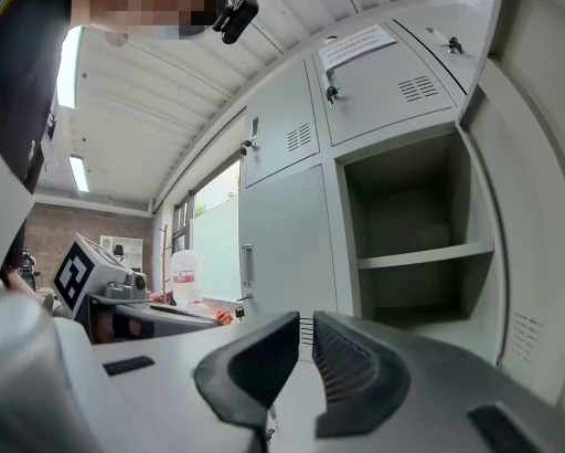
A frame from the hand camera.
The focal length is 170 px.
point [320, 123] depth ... 35.8 cm
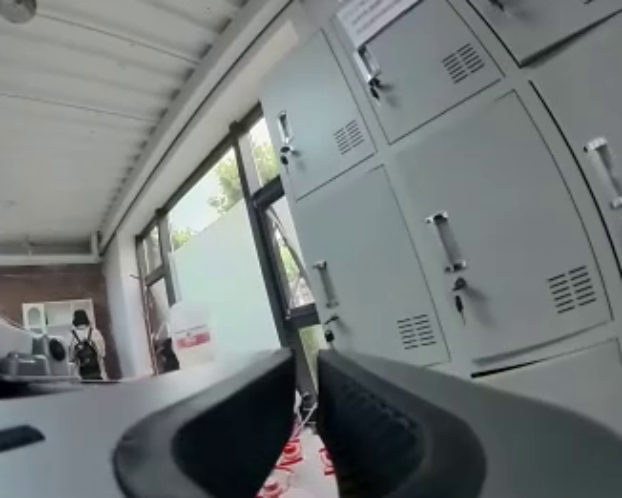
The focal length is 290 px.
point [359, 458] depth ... 8.6 cm
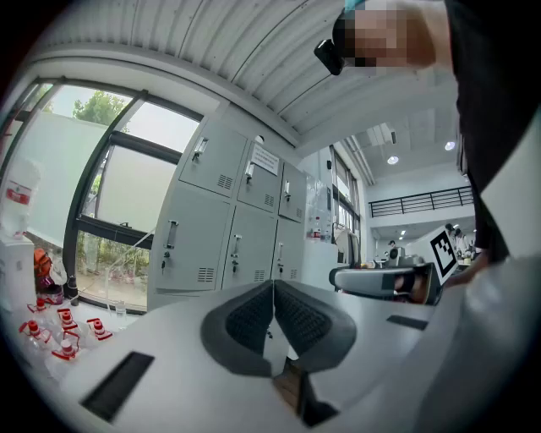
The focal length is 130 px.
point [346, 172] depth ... 458.5 cm
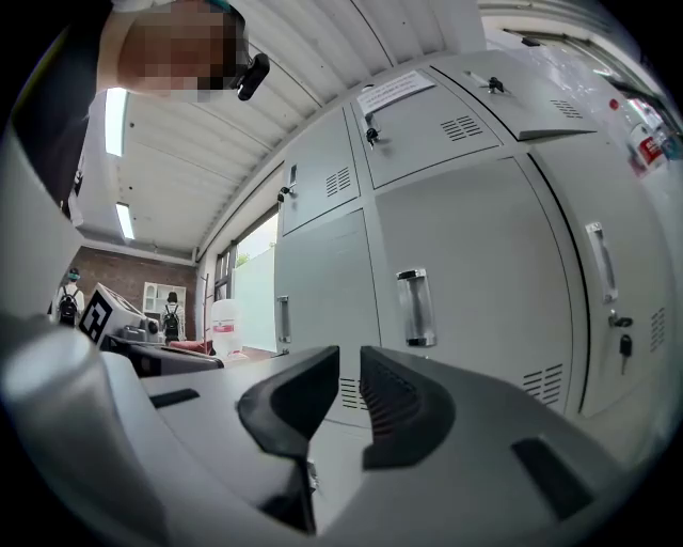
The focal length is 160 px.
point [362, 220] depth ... 30.3 cm
